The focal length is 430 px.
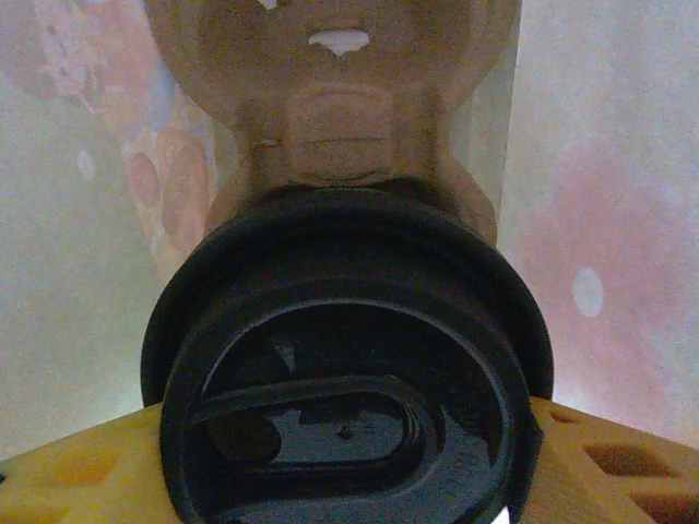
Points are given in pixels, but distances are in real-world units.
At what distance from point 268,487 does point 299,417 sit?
0.054 ft

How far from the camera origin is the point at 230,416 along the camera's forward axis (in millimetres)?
79

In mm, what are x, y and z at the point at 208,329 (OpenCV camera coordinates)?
(-22, 11, 70)

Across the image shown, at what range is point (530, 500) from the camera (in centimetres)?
8.2

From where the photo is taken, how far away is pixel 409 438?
3.15 inches

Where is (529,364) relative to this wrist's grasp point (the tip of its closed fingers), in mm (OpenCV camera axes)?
(39, -13, 1)

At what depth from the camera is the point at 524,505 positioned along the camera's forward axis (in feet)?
0.275

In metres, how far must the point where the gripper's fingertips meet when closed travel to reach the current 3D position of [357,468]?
0.011

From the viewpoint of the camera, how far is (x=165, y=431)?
2.95 inches

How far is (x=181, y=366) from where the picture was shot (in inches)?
2.80

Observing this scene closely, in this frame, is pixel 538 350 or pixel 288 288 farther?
pixel 538 350

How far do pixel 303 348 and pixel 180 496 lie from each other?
0.035 m

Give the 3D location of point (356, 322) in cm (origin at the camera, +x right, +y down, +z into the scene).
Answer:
(0.2, 1.0, 7.3)

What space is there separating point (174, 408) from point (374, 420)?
0.116 ft

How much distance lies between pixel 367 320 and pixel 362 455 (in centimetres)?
2.9

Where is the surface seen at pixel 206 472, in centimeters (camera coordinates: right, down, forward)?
(-2.5, 3.8, 7.8)

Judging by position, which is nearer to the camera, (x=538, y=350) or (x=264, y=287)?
(x=264, y=287)

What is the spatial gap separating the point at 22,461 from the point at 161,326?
3.0 centimetres

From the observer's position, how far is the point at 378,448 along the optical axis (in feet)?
0.268

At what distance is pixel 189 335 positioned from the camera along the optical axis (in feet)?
0.248

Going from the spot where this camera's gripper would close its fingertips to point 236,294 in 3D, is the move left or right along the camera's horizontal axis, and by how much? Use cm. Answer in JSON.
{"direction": "left", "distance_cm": 1.9}

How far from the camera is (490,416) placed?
0.249 ft

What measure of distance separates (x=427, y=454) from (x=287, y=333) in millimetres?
35
